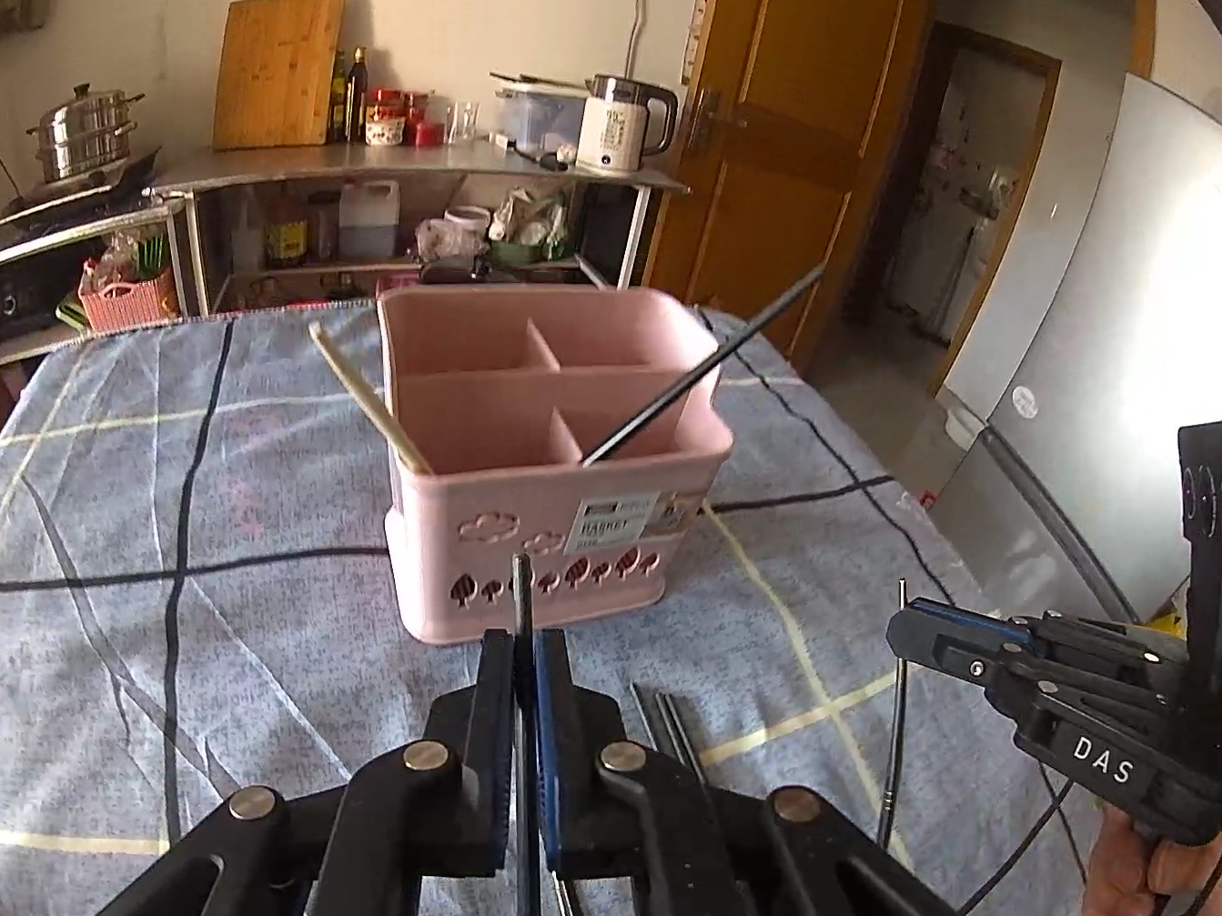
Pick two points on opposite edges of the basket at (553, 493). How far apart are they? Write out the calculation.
Actual span ≈ 17.5 cm
Opposite edges: (504, 284), (563, 625)
Span in the image = sqrt((563 - 504)^2 + (625 - 284)^2) = 346 px
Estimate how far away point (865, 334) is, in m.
2.693
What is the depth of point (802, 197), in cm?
133.5
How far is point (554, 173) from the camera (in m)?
1.041
